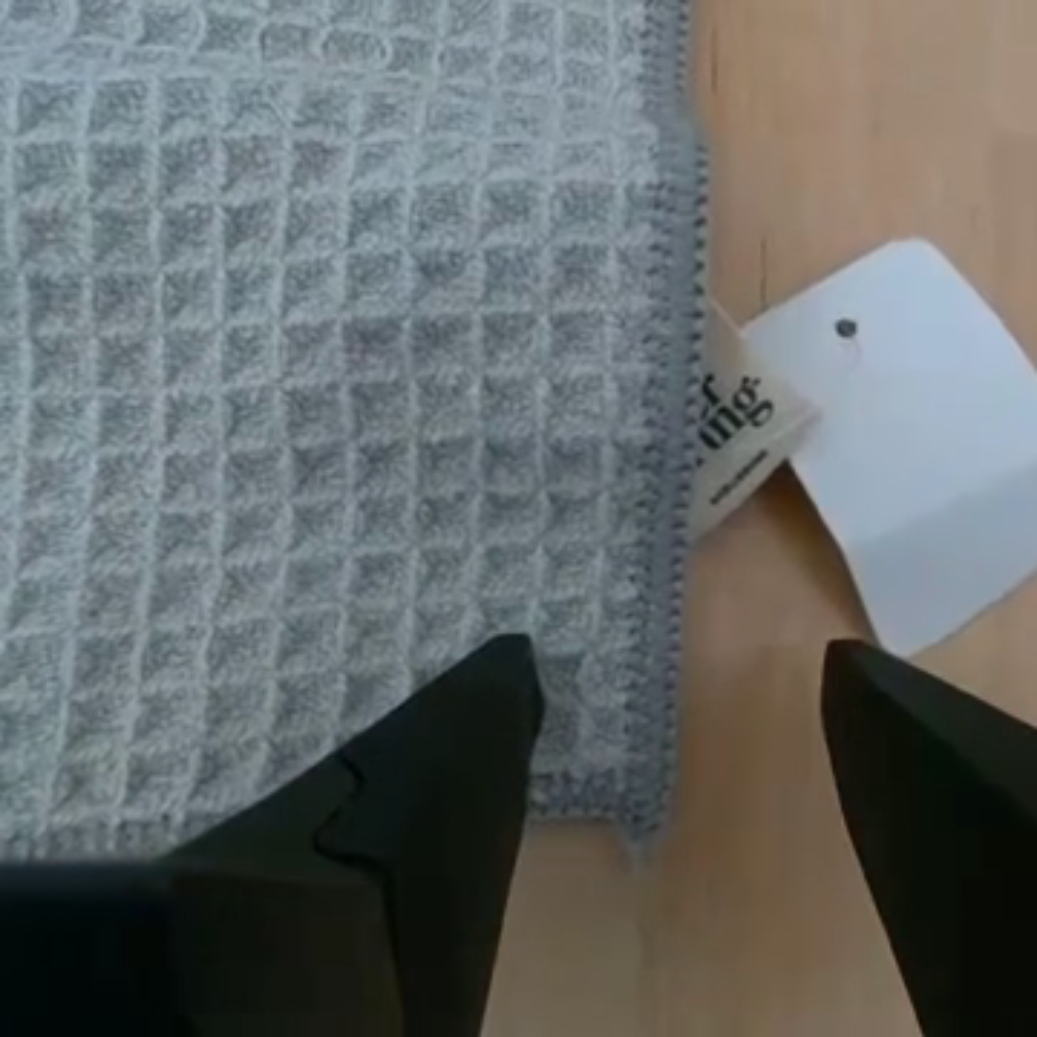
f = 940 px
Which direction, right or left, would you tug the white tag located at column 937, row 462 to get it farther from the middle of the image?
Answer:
Right
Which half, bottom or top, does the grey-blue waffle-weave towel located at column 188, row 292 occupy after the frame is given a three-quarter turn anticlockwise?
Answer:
Top
